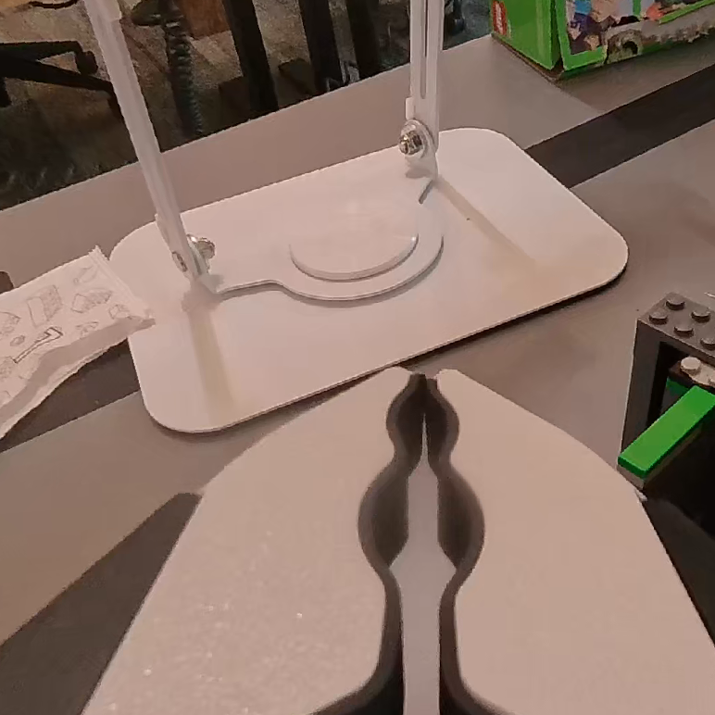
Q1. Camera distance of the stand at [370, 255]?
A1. About 357 mm from the camera.

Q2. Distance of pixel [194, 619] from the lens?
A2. That's 77 mm.

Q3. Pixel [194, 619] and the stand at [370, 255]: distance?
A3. Just about 290 mm.

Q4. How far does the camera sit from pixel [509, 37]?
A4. 521 mm from the camera.

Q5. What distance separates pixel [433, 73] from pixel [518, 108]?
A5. It's about 108 mm.

